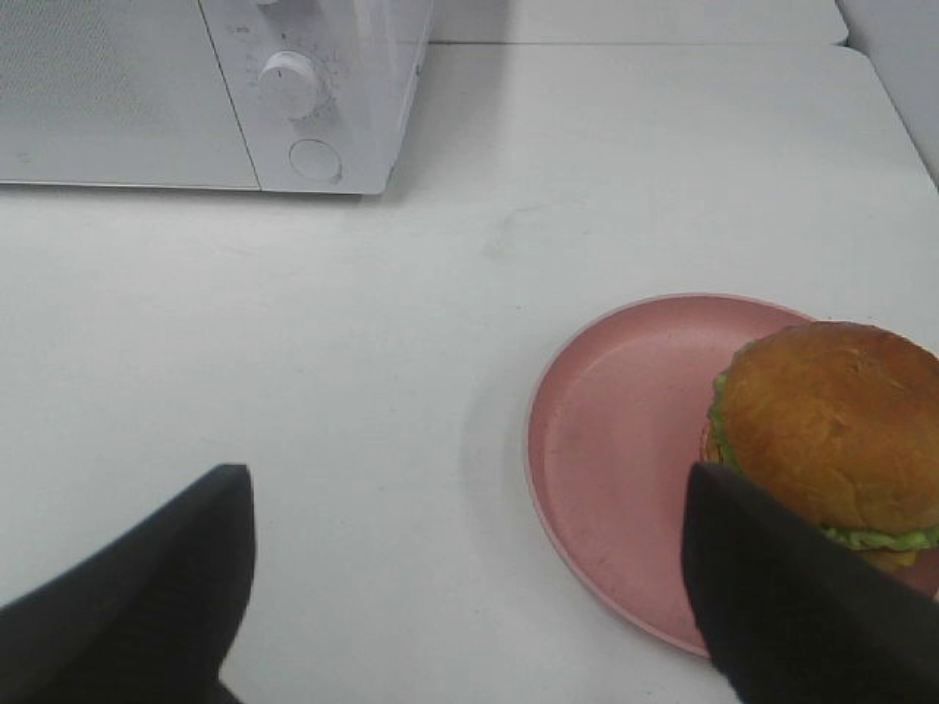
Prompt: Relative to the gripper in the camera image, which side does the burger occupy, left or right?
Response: Right.

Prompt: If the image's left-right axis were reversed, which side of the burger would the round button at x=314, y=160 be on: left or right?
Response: Right.

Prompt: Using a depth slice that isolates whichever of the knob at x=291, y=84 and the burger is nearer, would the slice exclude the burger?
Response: No.

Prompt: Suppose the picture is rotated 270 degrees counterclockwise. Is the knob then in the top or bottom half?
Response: Top.

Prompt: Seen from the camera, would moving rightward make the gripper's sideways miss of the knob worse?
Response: Yes.

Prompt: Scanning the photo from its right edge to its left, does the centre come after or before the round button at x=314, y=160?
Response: Before.

